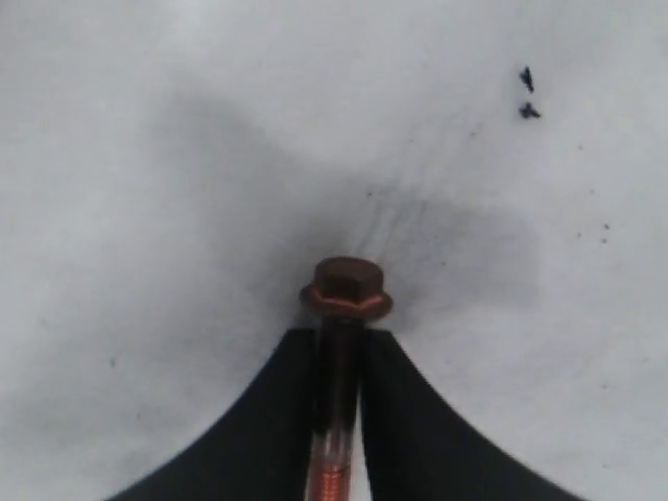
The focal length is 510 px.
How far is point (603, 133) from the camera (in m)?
0.129
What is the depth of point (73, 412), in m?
0.122
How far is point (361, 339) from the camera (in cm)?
11.1
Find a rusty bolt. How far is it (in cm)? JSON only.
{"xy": [347, 286], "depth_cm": 10.9}
